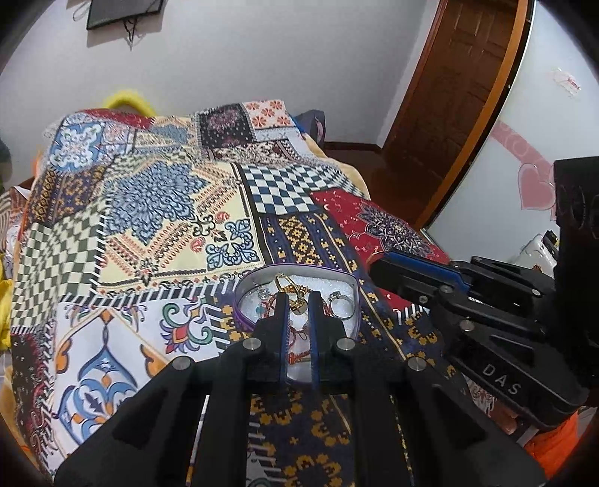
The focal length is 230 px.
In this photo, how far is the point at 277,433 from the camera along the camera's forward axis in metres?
0.119

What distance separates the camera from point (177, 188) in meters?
0.232

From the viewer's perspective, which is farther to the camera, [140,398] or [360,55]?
[360,55]

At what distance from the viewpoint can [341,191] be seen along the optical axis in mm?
342

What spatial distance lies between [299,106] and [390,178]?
960 millimetres

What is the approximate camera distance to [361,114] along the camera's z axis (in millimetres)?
1659

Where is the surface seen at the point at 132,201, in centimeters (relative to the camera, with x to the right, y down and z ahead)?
(-18.8, -4.4, 20.5)

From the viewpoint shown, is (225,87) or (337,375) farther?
(225,87)

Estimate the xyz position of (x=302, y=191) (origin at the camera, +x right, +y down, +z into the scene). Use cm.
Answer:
(0.3, -7.0, 31.8)

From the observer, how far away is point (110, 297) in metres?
0.147

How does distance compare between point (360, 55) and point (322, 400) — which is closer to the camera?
point (322, 400)

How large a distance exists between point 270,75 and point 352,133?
0.931m

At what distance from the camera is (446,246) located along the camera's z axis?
3.534ft

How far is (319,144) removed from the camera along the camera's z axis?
4.352ft

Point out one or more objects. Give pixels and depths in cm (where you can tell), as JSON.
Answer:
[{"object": "red cord bracelet", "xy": [295, 333]}, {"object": "purple-rimmed jewelry box", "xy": [242, 318], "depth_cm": 15.6}, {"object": "patchwork bedspread", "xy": [157, 209], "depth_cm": 21.0}, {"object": "charm", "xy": [295, 296]}, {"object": "silver ring", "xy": [343, 307]}, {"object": "wooden door", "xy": [461, 90], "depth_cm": 110.4}]

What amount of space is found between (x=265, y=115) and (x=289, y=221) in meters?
0.474

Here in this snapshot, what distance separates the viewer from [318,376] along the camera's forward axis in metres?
0.067

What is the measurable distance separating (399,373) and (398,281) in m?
0.064
